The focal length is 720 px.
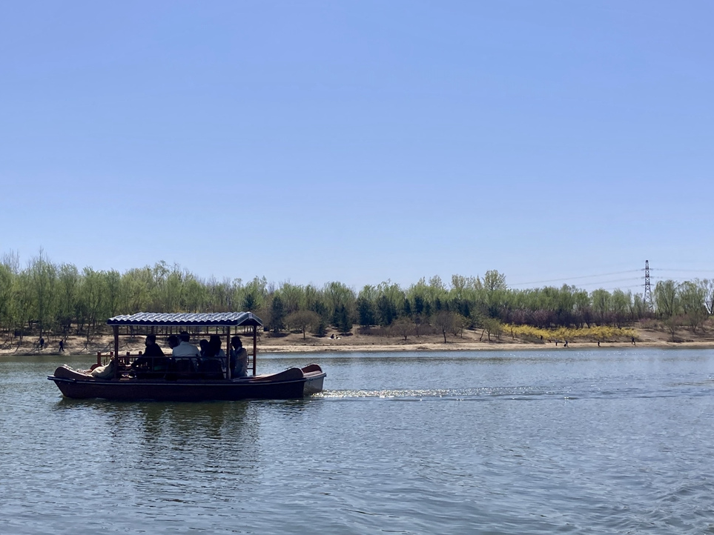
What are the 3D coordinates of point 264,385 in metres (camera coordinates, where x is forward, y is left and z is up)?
(27.54, 3.56, -4.55)

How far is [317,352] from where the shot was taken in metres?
76.6

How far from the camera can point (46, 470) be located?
1555 cm

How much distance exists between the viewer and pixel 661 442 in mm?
18489

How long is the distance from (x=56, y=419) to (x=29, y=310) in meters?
56.6

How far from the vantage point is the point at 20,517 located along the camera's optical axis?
11977 mm

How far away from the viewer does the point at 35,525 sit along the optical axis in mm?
11525

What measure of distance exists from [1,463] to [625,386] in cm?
2668

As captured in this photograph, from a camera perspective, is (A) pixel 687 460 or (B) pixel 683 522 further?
(A) pixel 687 460

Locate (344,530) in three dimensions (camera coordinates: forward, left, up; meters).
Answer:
(11.24, 0.20, -4.12)

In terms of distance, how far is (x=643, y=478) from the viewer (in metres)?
14.4

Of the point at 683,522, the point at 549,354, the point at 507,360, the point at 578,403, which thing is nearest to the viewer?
the point at 683,522

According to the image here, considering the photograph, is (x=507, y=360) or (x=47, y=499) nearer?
(x=47, y=499)

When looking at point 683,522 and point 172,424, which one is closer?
point 683,522

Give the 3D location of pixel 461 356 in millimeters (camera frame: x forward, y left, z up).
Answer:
(68463, -9981, -8464)

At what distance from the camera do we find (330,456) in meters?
17.0

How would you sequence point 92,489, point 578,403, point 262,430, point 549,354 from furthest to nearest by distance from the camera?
point 549,354 → point 578,403 → point 262,430 → point 92,489

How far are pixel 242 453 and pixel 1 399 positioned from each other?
16549mm

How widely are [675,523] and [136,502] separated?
9253mm

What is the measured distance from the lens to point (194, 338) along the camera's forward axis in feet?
158

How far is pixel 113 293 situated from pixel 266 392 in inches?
2147

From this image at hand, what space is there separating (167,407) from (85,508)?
44.7 ft

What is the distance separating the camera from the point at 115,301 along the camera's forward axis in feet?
252
